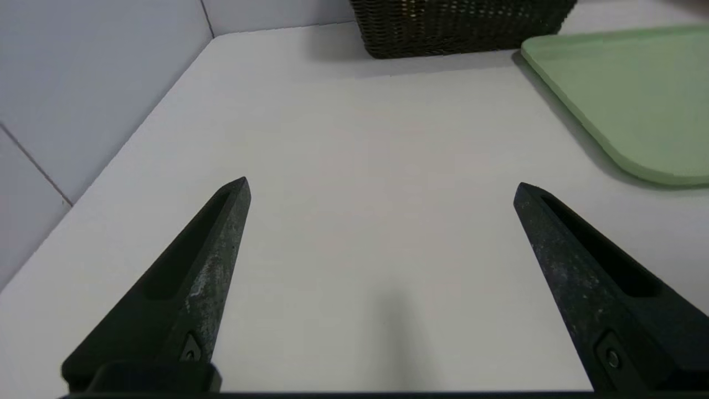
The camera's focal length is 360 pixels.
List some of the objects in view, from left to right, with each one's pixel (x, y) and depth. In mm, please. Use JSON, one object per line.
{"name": "dark brown wicker basket", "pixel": [389, 29], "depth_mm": 414}
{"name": "green cutting board", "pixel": [643, 95], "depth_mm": 333}

